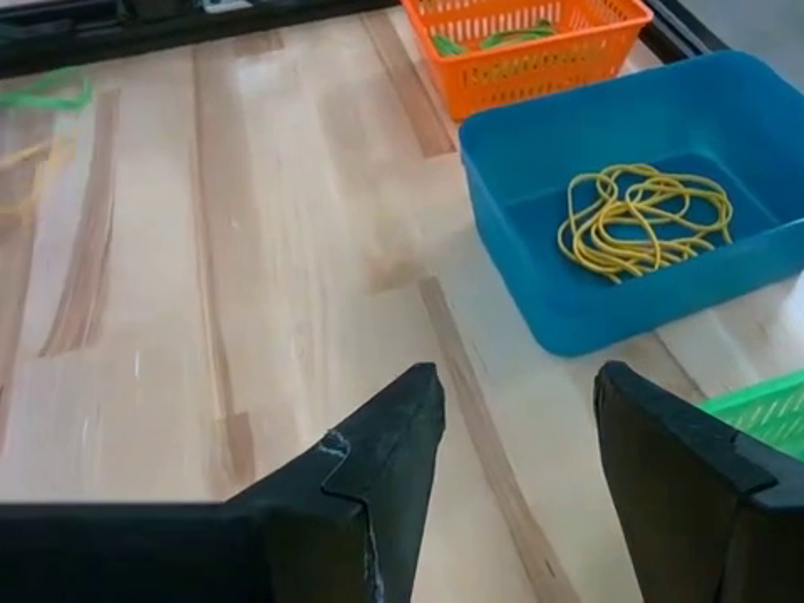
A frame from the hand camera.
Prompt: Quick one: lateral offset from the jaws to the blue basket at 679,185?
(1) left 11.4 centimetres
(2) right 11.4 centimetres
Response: 2

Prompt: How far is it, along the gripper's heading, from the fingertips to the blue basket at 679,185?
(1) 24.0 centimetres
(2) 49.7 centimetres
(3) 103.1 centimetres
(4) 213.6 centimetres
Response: 1

